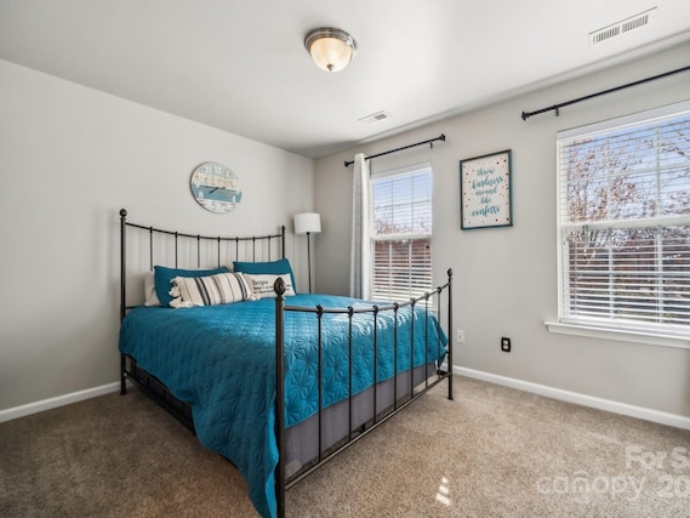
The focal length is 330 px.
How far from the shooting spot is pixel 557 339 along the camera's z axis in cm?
239

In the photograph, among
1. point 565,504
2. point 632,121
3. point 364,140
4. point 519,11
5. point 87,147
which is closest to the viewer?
point 565,504

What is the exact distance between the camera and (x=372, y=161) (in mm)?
3609

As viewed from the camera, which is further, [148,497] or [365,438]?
[365,438]

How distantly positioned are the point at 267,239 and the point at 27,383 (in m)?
2.20

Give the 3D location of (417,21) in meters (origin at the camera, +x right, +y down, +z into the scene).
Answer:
(0.41, -1.32, 1.81)

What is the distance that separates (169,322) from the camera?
2.15 meters

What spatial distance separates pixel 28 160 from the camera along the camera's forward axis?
239 cm

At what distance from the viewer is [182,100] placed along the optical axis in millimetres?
2775

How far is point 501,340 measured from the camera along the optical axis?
2670mm

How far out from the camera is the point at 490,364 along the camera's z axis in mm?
2735

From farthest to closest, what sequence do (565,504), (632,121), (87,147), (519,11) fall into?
1. (87,147)
2. (632,121)
3. (519,11)
4. (565,504)

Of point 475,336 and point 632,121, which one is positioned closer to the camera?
point 632,121

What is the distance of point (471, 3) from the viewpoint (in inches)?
65.7

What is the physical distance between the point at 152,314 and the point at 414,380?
6.18 ft

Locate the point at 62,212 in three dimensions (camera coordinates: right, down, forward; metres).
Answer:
(-2.05, -0.34, 2.51)

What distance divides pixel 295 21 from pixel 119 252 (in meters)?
2.20

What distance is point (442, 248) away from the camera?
3.04 metres

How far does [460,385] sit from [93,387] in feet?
9.53

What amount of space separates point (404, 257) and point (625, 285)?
1.80 metres

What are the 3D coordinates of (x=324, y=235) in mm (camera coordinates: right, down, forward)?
(-246, -289, 4138)

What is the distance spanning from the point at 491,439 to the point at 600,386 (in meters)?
1.01
